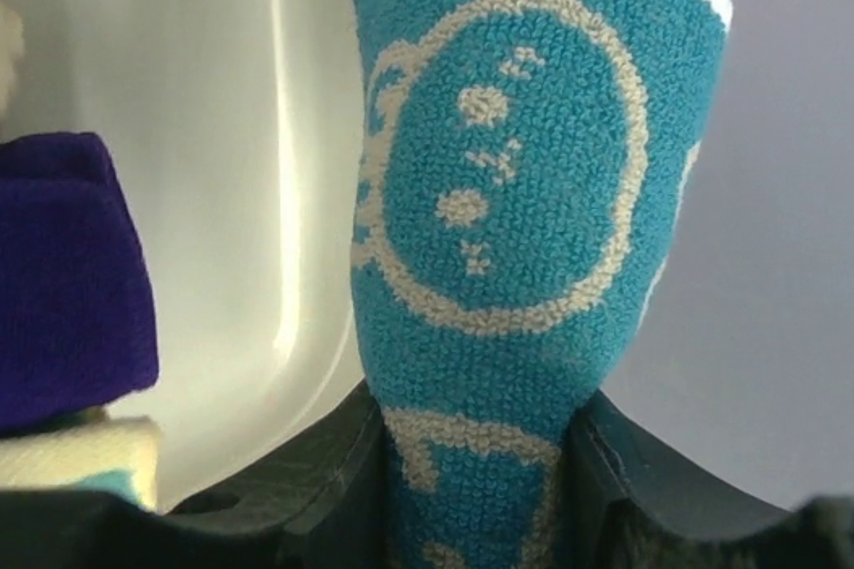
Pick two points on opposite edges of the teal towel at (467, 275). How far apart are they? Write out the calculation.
True span ~ 4.5 cm
Edges: (354, 275), (657, 277)
Span in pixels = sqrt((657 - 354)**2 + (277 - 275)**2) = 303 px
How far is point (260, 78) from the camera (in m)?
0.24
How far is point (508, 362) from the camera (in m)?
0.10
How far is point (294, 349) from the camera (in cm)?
28.4
